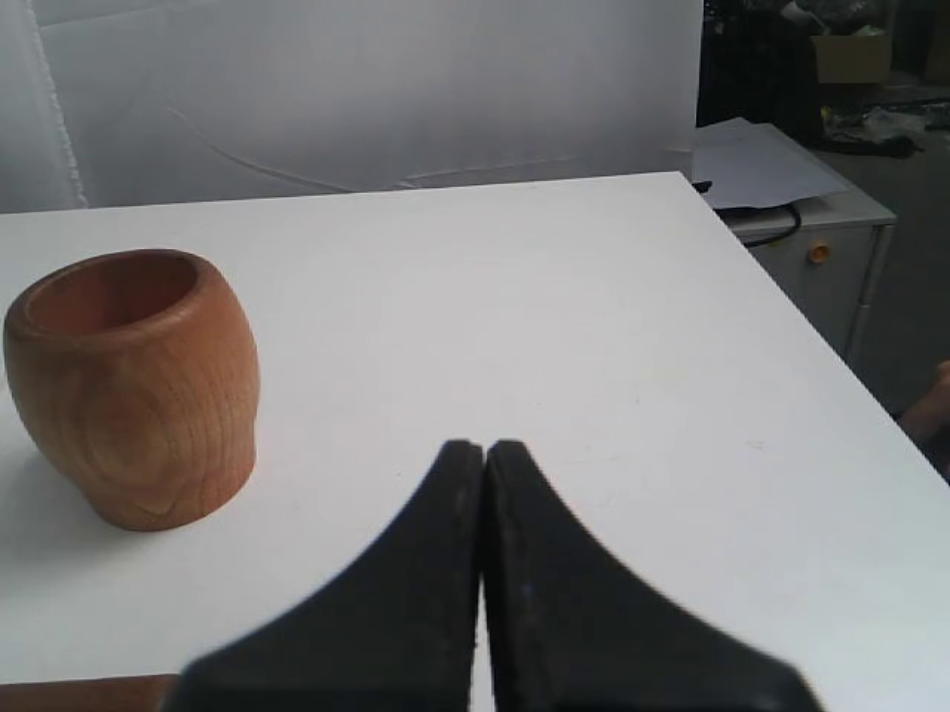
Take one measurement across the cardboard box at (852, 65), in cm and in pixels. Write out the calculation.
Real span ~ 6.4 cm
Endpoints: (852, 37), (853, 84)
Apparent span = sqrt((853 - 852)**2 + (84 - 37)**2) = 47 px
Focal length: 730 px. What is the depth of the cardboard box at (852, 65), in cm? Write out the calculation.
Distance from the camera = focal length * real span / apparent span = 730 * 6.4 / 47 = 99.4 cm
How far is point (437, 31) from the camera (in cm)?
71.4
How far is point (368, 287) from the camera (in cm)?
51.8
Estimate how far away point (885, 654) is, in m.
0.274
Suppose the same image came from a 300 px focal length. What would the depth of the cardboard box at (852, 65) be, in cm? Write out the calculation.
Distance from the camera = focal length * real span / apparent span = 300 * 6.4 / 47 = 40.9 cm
